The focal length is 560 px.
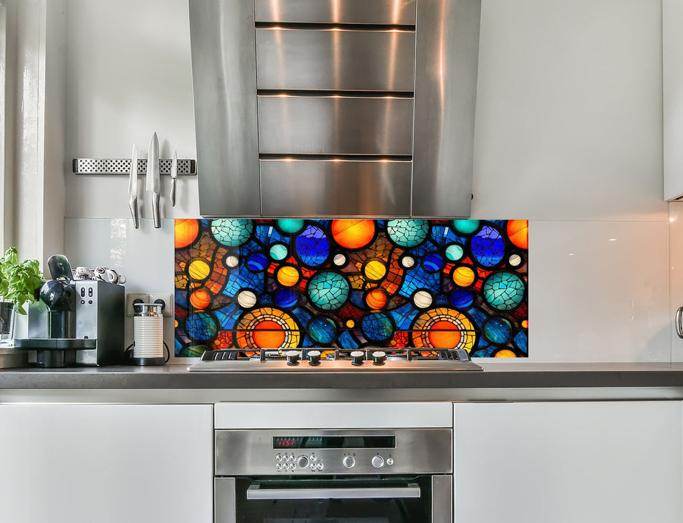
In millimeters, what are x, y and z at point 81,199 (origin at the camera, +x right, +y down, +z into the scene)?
(-966, -231, 2076)

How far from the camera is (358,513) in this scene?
150 cm

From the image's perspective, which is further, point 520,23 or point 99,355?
point 520,23

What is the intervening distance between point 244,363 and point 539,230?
47.4 inches

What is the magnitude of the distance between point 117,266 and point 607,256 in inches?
72.4

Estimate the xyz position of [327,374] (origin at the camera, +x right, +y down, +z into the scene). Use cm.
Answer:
(-4, 31, 151)

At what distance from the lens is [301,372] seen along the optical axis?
152 centimetres

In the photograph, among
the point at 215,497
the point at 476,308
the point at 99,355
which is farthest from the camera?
the point at 476,308

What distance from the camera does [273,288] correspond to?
6.82 ft

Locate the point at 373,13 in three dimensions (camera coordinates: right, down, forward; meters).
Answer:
(0.11, -0.83, 1.86)

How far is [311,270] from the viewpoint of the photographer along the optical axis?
2.08 metres

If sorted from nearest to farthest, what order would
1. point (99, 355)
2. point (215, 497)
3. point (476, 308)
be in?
1. point (215, 497)
2. point (99, 355)
3. point (476, 308)

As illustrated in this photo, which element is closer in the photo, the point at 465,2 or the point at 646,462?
the point at 646,462

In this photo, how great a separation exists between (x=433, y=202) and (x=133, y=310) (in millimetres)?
1155

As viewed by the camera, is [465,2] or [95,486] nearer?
[95,486]

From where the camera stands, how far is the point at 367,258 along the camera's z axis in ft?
6.86

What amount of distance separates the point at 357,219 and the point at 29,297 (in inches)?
44.1

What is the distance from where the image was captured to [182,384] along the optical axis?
151 cm

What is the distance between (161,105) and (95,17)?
0.42 m

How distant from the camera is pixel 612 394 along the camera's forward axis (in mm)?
1569

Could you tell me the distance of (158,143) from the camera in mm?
2070

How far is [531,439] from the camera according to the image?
1531 mm

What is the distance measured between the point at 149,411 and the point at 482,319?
121cm
